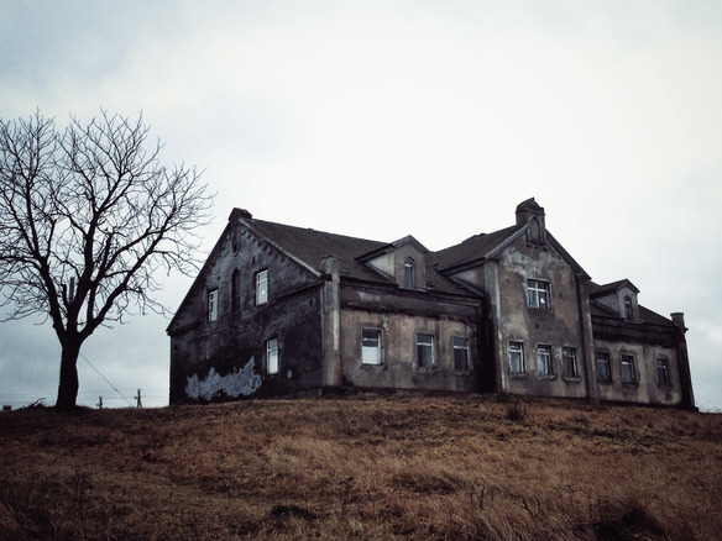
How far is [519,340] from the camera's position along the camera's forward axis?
108 ft

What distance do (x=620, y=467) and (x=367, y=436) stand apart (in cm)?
656

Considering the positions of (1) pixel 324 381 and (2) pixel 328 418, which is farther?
(1) pixel 324 381

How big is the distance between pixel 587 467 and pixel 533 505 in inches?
208

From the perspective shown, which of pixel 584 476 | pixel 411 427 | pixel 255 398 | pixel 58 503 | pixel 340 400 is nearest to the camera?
pixel 58 503

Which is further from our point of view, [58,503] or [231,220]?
[231,220]

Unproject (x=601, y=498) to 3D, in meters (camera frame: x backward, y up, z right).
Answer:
(-10.61, -3.38, 3.56)

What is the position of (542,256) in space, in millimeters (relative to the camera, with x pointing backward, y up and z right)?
(-35090, 689, 8830)

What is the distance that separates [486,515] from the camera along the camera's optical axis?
9554 millimetres

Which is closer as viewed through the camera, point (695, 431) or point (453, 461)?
point (453, 461)

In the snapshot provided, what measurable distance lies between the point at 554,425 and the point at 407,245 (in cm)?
1180

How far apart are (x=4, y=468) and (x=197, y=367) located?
21.5m

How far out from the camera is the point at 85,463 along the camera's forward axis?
16.2m

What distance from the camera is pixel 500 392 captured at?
30.7 metres

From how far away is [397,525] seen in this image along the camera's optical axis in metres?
10.4

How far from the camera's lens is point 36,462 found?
1609 centimetres

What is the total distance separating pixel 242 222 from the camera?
34.6 metres

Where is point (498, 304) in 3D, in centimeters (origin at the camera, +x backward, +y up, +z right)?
(-3270, -154, 624)

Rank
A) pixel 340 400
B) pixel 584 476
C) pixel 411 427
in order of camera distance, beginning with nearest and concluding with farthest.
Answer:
pixel 584 476, pixel 411 427, pixel 340 400

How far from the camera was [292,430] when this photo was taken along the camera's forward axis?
19.7 m

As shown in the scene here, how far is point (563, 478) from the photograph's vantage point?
14.3 metres

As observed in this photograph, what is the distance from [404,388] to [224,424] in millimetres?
10292

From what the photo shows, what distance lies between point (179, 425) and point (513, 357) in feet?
54.8
